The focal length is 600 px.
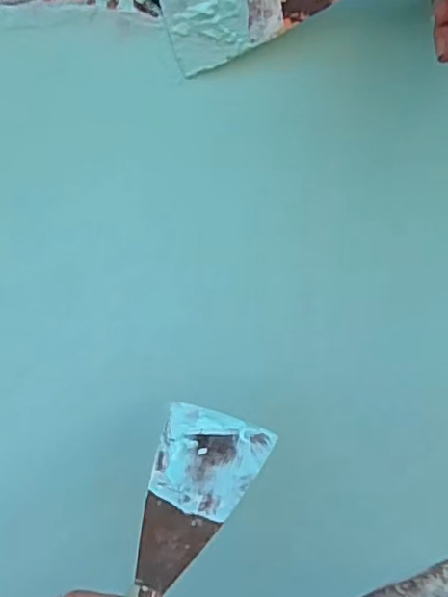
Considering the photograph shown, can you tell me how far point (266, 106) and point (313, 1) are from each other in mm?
507

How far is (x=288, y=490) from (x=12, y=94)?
0.64 metres

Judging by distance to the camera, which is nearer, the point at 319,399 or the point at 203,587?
the point at 203,587

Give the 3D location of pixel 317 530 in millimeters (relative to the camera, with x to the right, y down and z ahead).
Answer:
(131, 323, 822)

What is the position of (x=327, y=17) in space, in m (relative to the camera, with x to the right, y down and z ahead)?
(0.125, -0.340, 0.720)

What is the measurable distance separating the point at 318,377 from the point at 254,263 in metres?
0.20

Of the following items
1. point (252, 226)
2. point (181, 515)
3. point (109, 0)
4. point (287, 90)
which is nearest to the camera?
point (109, 0)

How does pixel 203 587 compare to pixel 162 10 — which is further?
pixel 203 587

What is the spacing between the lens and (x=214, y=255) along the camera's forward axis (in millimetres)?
925

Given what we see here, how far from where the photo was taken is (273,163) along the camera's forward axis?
82.9 centimetres

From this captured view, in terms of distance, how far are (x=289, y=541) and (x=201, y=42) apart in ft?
2.30

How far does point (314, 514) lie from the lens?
82.9 cm

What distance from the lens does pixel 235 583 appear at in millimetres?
790

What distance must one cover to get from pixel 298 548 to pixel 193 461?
0.54 meters

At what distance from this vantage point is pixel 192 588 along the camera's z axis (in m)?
0.78

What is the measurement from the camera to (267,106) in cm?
79.0

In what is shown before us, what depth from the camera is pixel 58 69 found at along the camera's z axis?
2.470 feet

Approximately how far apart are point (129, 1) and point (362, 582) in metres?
0.78

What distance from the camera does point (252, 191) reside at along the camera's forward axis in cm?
86.7

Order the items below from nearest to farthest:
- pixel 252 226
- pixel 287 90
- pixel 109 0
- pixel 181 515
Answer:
pixel 109 0 < pixel 181 515 < pixel 287 90 < pixel 252 226

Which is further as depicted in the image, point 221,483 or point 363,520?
point 363,520

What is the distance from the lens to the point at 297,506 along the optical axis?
0.83 metres

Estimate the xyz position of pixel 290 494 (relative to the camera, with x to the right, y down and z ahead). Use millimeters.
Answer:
(95, 277, 837)
